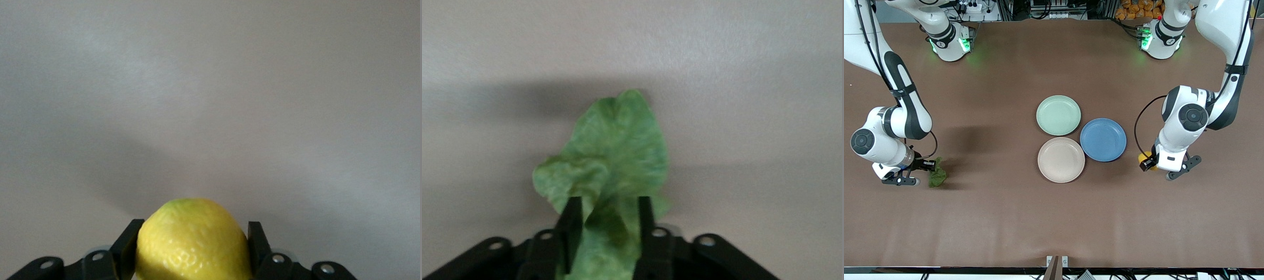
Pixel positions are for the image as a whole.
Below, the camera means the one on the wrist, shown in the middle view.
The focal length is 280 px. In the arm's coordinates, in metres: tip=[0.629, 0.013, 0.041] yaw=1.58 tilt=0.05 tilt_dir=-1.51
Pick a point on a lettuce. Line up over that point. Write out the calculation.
Lettuce: pixel (609, 170)
Spot straight below the gripper: (609, 210)
Error right in the image ≈ -0.001 m
Error up in the image ≈ 0.022 m
Image right, in the arm's axes = (cos(yaw), sin(yaw)) = (cos(1.58), sin(1.58)) = (-0.009, 1.000)
Image up, in the arm's axes = (-sin(yaw), cos(yaw)) = (-1.000, -0.009)
Move = error right × image right + error up × image up = -0.001 × (-0.009, 1.000) + 0.022 × (-1.000, -0.009) = (-0.022, -0.001) m
Goal = tip + move = (0.629, 0.013) + (-0.022, -0.001) = (0.607, 0.012) m
Length of the move = √((-0.022)² + (-0.001)²) = 0.022 m
Lined up before the move (within 0.02 m)? 0.022 ≥ 0.02, so no
